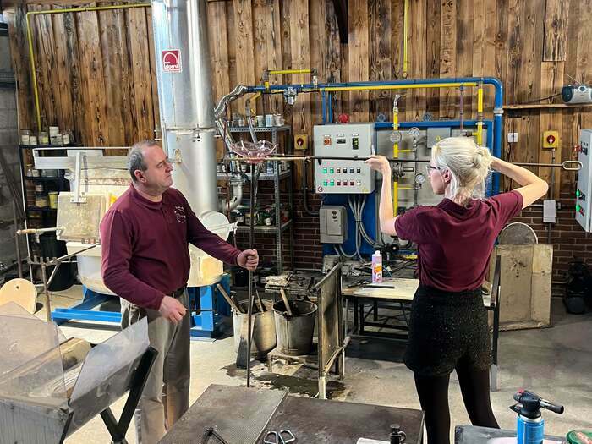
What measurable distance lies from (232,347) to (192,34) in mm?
2190

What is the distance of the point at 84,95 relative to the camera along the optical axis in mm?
6039

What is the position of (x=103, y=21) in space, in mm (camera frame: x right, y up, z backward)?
(-1925, 2005, -5848)

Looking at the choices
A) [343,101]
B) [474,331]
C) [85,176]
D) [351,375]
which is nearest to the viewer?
[474,331]

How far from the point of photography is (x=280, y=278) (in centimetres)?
464

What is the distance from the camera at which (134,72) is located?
5.85m

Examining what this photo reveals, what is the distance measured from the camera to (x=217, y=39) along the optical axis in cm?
557

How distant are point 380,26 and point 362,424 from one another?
4.16m

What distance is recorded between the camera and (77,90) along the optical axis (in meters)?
6.07

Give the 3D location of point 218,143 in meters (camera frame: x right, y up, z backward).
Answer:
(-0.76, 0.77, -5.73)

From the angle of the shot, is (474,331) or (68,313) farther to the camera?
(68,313)

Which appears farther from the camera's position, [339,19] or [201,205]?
[339,19]

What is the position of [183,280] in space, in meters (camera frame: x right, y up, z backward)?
(-0.50, -0.26, -2.62)

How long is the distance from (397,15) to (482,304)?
3589mm

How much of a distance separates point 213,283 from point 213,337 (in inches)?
17.3

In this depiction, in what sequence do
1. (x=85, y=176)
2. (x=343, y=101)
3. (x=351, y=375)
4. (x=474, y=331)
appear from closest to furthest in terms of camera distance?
1. (x=474, y=331)
2. (x=351, y=375)
3. (x=85, y=176)
4. (x=343, y=101)

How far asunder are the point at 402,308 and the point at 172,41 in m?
2.54

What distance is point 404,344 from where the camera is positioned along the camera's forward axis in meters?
4.18

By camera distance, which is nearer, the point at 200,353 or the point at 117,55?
the point at 200,353

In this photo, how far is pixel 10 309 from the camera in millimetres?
1777

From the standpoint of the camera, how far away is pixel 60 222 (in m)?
4.46

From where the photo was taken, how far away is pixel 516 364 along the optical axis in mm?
3826

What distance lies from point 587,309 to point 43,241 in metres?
5.02
